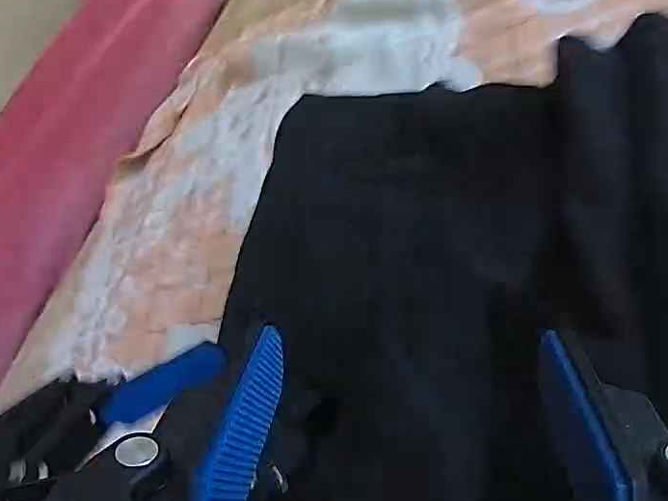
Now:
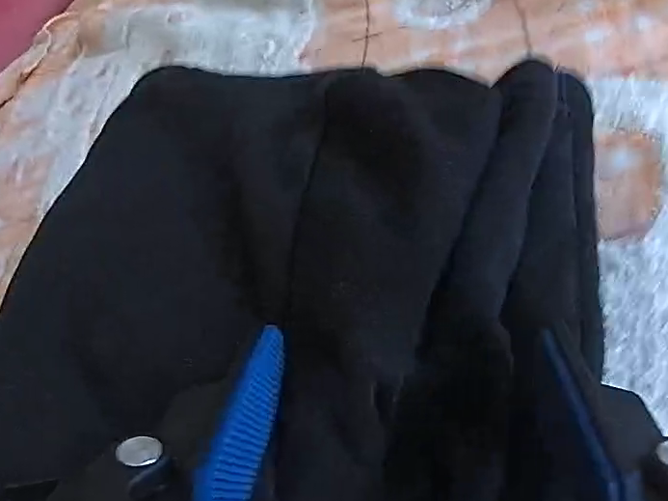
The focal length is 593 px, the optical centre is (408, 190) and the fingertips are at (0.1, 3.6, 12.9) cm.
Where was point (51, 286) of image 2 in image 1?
[259, 292]
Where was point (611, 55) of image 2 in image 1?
out of view
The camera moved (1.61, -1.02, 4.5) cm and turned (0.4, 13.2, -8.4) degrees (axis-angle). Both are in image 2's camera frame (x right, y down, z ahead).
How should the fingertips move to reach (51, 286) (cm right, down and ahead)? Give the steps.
Same point in image 1: (259, 292)
Lens distortion: too large to triangulate
Estimated depth ≈ 16.7 cm
Right of the camera ≈ -11.7 cm
Down from the camera ≈ 3.1 cm
From the fingertips = (right, down, depth) - fingertips = (-11.7, 3.1, 16.7) - (0.1, 3.6, 12.9) = (-11.8, -0.5, 3.8) cm
Between the fingers? no
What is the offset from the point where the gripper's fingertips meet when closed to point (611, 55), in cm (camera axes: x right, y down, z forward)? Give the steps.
Same point in image 1: out of view, so can't triangulate
Estimated depth ≈ 22.4 cm
Right of the camera ≈ 8.2 cm
Down from the camera ≈ -5.4 cm
From the fingertips = (right, down, depth) - fingertips = (8.2, -5.4, 22.4) - (0.1, 3.6, 12.9) = (8.1, -9.0, 9.5) cm
Between the fingers? no
